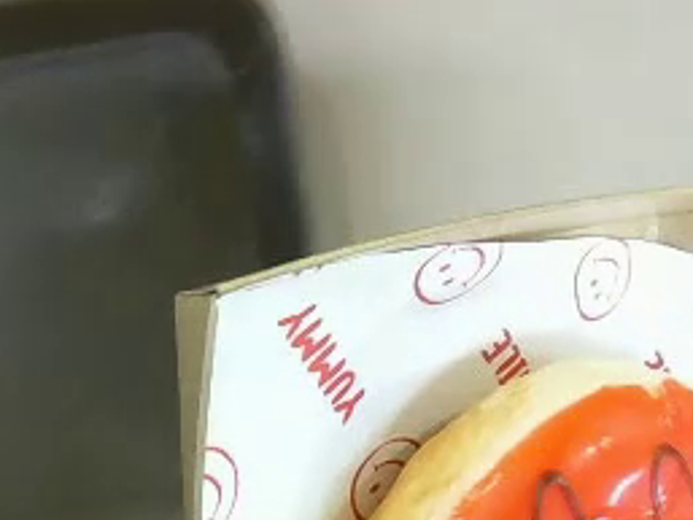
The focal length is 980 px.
The range from the camera to the box at pixel 459,292 is 150mm.
In this photo, of the surface at 527,515 and the surface at 319,79, the one closer to the camera is the surface at 527,515.
From where the picture was taken, the surface at 554,475 is about 157mm away.
